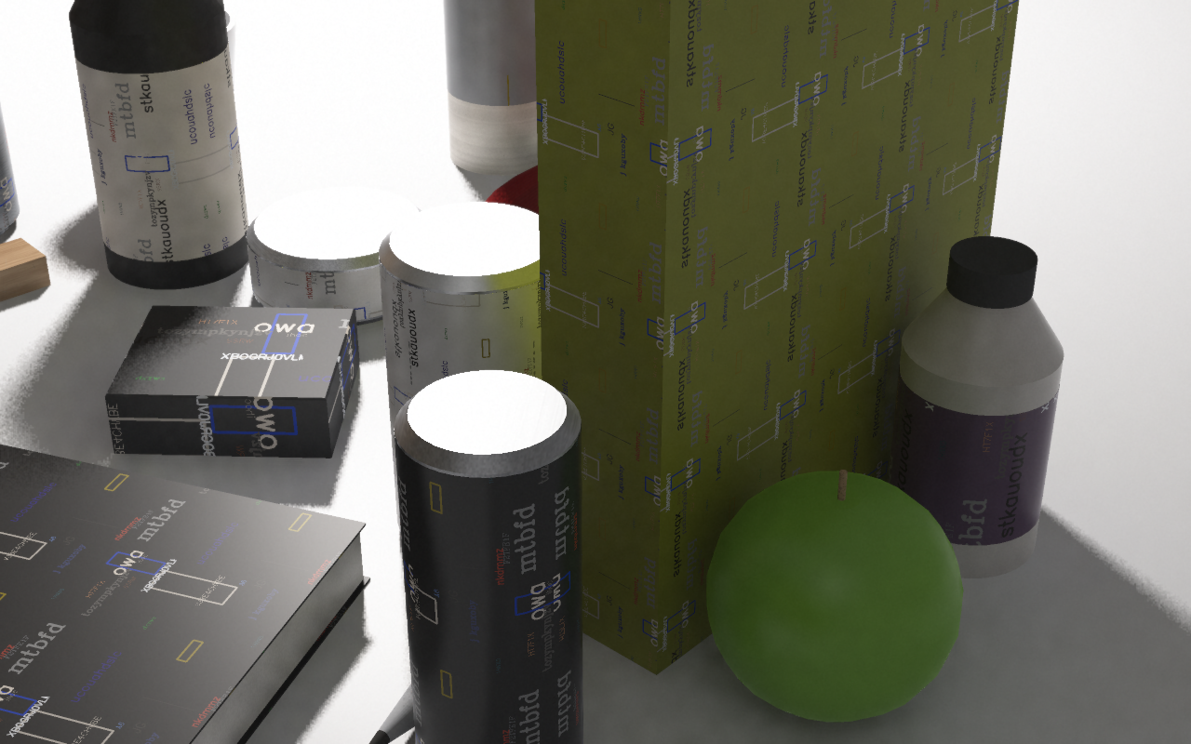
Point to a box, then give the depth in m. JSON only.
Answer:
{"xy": [235, 382], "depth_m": 0.726}

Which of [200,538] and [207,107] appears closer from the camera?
[200,538]

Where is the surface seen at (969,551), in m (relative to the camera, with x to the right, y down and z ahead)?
(0.136, 0.065, 0.655)

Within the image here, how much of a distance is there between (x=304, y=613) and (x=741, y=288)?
7.40 inches

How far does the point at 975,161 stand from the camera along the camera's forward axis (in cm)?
65.8

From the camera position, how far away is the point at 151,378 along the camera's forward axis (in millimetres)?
729

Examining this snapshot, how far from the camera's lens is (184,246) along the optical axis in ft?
2.78

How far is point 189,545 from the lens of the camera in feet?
2.09

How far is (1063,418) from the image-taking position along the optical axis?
29.77 inches

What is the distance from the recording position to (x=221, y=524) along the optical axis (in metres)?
0.65

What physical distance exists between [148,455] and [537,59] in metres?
0.29

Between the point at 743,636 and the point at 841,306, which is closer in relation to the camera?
the point at 743,636

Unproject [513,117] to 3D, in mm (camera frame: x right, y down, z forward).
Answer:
(-44, -135, 952)

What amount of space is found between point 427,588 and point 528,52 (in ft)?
1.57

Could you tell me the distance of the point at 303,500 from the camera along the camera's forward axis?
704mm

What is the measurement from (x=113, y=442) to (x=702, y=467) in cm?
27.0

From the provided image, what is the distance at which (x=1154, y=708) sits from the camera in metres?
0.60

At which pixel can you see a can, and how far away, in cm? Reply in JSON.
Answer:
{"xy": [492, 559], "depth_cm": 50.2}

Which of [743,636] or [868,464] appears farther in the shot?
[868,464]
